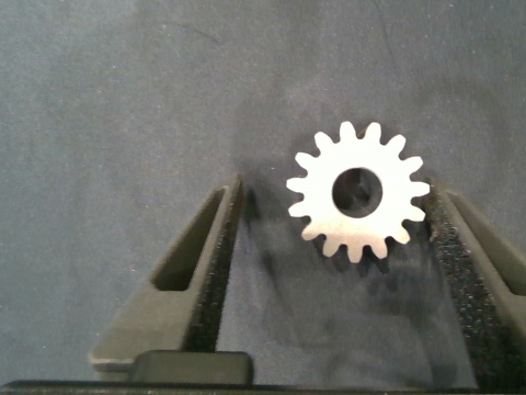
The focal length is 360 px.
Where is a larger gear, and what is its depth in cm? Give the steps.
Pixel: (355, 153)
Edge pixels: (319, 155), (408, 239)
Apparent span = sqrt((408 - 319)^2 + (239 - 155)^2) = 122 px
Actual span: about 3.8 cm
Depth = focal length * actual span / apparent span = 360 * 3.8 / 122 = 11.2 cm
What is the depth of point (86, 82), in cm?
13.0
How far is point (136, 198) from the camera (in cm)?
13.3
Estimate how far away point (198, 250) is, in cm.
9.2
